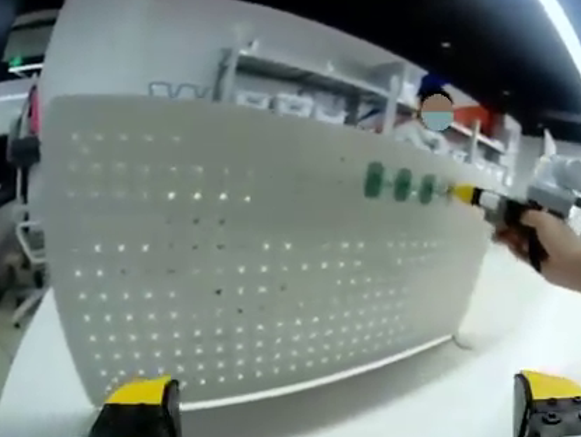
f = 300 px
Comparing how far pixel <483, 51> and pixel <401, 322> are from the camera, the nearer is pixel <401, 322>.
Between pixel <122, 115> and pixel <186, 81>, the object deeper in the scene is pixel <186, 81>.
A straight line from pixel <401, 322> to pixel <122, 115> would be 48.9 cm long.
